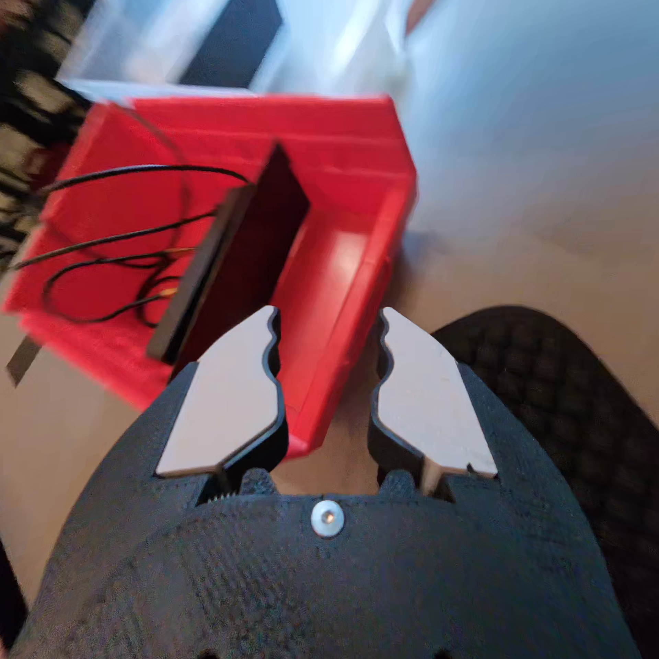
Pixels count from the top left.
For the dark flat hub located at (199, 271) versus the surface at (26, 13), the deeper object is the surface at (26, 13).
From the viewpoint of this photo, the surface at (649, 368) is 168 millimeters away.
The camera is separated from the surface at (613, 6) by 220 millimeters.
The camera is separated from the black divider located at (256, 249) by 222 millimeters.
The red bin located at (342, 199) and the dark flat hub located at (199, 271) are 133 millimeters apart.
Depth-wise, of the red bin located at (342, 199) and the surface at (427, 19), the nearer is the red bin located at (342, 199).
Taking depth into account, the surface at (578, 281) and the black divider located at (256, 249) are 233 millimeters apart.
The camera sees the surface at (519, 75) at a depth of 234 millimeters.
